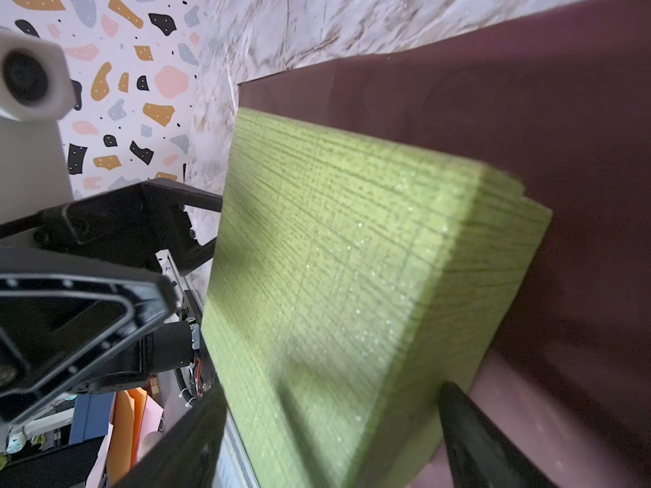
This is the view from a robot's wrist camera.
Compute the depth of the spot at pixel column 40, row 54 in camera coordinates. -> 12.6 cm
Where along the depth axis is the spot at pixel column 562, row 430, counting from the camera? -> 9.5 cm
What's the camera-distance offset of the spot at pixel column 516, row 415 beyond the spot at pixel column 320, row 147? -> 2.2 cm
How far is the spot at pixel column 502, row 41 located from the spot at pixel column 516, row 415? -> 14.4 cm
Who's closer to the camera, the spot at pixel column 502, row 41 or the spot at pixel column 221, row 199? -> the spot at pixel column 502, row 41
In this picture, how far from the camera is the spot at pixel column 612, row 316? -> 8.6 cm
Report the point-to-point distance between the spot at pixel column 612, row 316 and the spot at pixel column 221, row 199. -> 19.3 cm
